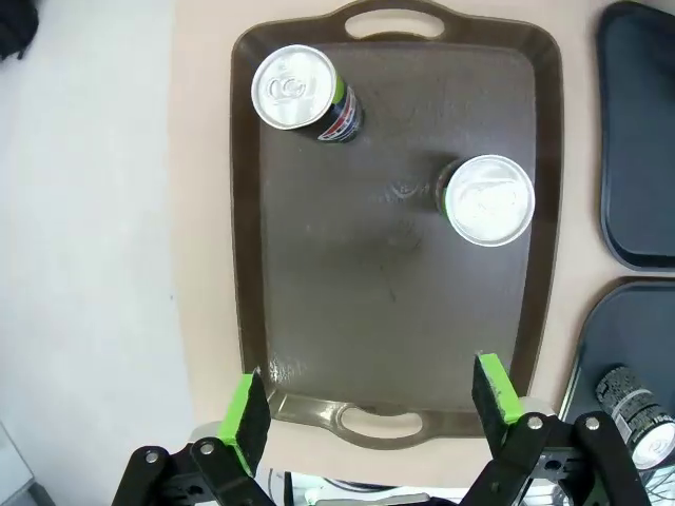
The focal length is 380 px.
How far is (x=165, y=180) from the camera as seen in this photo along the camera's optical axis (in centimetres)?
38.2

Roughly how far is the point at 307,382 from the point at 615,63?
44.9cm

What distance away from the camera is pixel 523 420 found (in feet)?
0.292

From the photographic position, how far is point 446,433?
1.161 ft

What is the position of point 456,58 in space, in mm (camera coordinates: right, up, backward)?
(103, 172, -288)

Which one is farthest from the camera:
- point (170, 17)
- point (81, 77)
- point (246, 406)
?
point (81, 77)

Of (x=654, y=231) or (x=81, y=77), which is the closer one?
(x=654, y=231)

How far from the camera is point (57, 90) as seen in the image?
42.4 cm

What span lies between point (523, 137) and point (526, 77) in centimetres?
5.5

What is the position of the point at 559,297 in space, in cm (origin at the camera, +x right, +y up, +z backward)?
(21.1, -3.7, -32.0)

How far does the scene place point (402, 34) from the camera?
11.47 inches

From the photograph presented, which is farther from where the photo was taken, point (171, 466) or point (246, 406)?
point (246, 406)

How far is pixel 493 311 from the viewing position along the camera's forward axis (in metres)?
0.334

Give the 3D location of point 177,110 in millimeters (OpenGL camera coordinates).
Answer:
(-164, 153, -351)

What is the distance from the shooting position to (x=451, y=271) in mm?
334

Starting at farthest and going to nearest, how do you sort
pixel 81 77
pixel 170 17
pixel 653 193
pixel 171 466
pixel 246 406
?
pixel 81 77
pixel 170 17
pixel 653 193
pixel 246 406
pixel 171 466

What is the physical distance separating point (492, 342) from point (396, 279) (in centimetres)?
11.3

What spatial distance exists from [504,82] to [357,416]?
0.358m

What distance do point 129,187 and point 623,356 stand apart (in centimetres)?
58.1

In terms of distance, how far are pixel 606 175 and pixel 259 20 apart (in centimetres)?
35.6

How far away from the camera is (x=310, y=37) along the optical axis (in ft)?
0.991

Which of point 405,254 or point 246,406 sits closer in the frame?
point 246,406

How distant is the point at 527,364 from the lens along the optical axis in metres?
0.323
